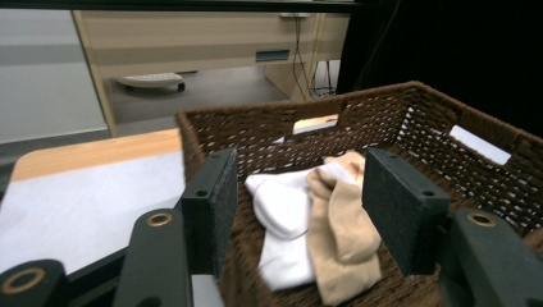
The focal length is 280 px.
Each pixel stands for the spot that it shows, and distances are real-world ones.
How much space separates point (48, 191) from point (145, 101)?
1597mm

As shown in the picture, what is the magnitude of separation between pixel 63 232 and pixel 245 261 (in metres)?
0.256

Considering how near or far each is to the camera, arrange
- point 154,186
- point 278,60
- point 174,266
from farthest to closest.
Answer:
point 278,60 → point 154,186 → point 174,266

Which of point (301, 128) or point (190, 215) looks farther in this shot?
point (301, 128)

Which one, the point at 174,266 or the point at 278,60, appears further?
the point at 278,60

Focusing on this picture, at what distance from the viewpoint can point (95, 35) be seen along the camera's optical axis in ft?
3.953

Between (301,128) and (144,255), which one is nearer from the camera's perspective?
(144,255)

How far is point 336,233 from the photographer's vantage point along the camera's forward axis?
0.886 ft

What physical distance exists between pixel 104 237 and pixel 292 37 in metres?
1.532

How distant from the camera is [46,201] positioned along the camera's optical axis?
1.128 feet

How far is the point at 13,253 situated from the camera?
288 millimetres

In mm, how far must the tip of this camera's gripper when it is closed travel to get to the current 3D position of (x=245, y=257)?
94

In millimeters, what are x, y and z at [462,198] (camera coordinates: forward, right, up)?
(402, 279, -66)

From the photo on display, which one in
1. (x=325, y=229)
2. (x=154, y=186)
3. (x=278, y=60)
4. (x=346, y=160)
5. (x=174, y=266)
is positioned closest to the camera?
(x=174, y=266)

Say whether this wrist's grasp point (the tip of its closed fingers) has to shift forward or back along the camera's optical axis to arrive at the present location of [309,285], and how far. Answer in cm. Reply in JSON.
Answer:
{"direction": "forward", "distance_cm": 16.4}

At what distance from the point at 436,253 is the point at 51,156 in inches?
19.81

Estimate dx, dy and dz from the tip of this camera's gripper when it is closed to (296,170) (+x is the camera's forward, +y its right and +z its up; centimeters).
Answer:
(30.3, 2.7, -1.8)

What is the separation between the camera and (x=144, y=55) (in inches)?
52.68

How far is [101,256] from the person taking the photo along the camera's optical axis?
29.4cm

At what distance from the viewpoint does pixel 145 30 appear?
1.277 metres

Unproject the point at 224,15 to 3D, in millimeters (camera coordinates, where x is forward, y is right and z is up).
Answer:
(1380, -235, 688)

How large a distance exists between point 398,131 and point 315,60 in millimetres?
1385

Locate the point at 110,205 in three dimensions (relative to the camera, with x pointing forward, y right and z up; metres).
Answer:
(0.348, -0.203, -0.065)

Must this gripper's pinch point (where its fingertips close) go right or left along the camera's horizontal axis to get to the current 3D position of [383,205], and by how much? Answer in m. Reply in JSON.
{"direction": "right", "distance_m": 0.026}

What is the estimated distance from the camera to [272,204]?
320 millimetres

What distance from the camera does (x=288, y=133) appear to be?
0.382 m

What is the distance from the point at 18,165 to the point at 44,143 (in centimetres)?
122.7
